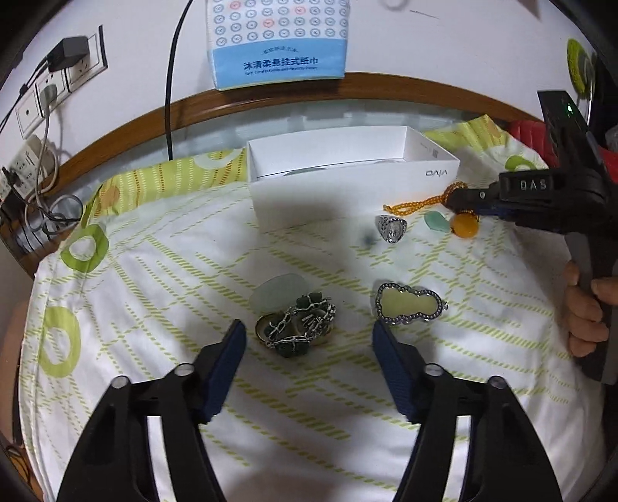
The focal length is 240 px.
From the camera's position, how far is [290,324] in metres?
0.125

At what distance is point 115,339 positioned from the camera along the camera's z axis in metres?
0.121

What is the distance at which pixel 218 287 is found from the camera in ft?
0.495

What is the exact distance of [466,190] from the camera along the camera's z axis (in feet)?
0.550

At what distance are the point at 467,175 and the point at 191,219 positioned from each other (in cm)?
31.6

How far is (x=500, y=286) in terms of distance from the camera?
0.135 meters

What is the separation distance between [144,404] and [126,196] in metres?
0.284

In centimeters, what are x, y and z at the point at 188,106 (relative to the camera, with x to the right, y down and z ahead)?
(-15.2, -19.6, 22.1)

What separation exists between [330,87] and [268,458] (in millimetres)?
355

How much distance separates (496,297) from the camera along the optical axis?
0.130 m

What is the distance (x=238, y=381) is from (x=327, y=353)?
0.163 ft

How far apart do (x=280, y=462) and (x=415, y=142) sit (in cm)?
30.1

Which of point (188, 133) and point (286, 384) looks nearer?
point (286, 384)

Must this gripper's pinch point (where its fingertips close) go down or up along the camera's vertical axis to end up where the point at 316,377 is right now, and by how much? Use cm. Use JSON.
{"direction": "down", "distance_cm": 2.4}

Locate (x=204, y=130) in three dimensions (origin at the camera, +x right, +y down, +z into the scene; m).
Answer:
(-0.152, -0.192, 0.281)

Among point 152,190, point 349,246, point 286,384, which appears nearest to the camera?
point 286,384

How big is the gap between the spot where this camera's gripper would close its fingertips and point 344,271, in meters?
0.044

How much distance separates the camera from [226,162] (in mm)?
253

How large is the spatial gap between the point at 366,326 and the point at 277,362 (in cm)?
5.3

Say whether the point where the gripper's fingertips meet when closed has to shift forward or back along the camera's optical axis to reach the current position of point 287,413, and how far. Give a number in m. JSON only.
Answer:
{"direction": "back", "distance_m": 0.031}

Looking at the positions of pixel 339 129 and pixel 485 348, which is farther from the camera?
pixel 339 129

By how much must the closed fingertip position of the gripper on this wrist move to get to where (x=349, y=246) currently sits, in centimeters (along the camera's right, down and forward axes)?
(2.8, -4.6, 3.7)

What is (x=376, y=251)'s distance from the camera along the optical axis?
0.164 metres

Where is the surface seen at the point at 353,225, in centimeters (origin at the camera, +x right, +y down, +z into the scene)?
(3.4, -2.9, 18.2)

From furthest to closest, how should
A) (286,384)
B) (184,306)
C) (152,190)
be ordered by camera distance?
(152,190)
(184,306)
(286,384)

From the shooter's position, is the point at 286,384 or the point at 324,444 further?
the point at 286,384

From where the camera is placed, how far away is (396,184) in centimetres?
17.6
